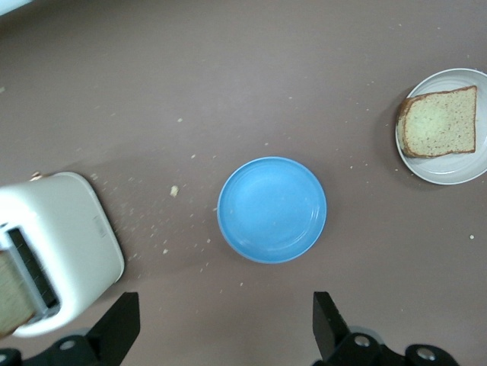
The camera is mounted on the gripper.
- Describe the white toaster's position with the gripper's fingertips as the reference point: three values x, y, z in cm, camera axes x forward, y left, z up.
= (26.2, 26.5, -0.6)
